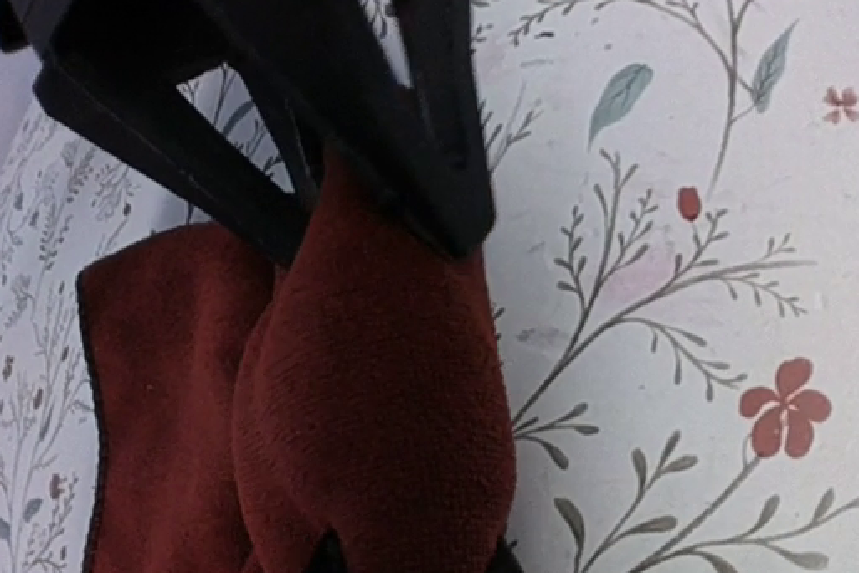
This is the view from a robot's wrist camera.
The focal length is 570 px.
- Is the dark red towel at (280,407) left or right of the gripper, and by how much, in cm?
= left by 2.1
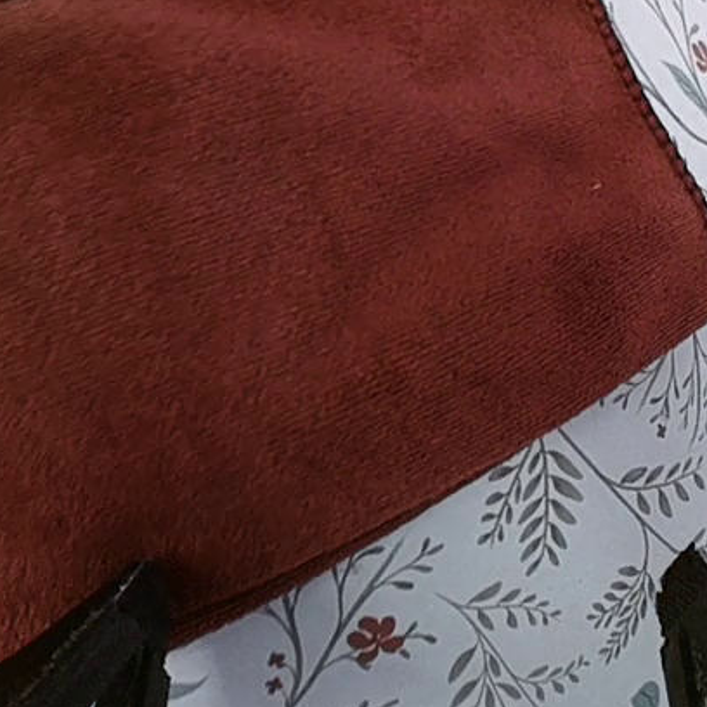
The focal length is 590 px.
- Is the dark red towel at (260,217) left or right of the gripper, and by how much, in cm?
= left by 2.8
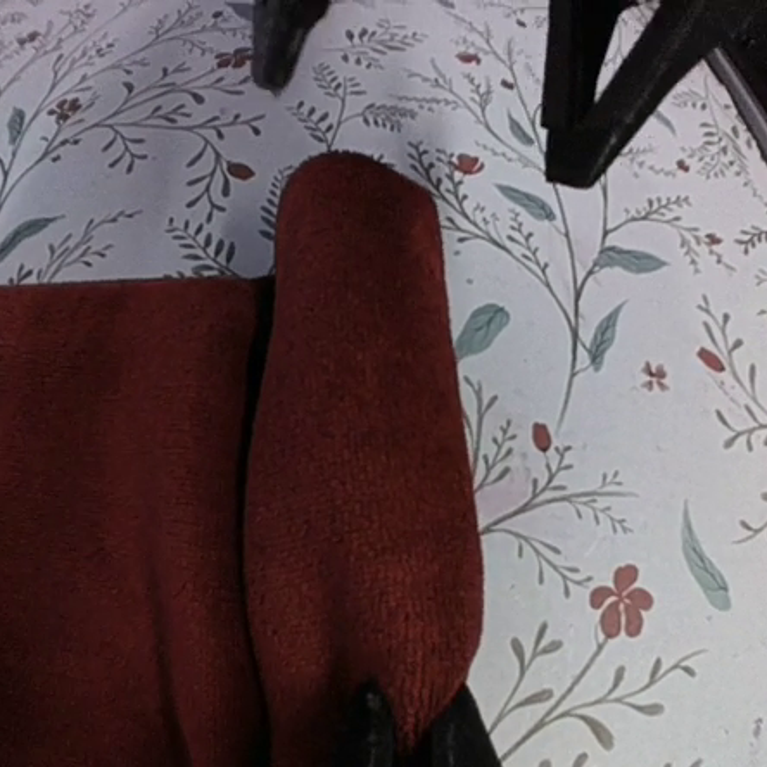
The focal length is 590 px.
- Is the red towel at (132,603) left or right of the gripper, and by how much, in cm?
= left by 5.7
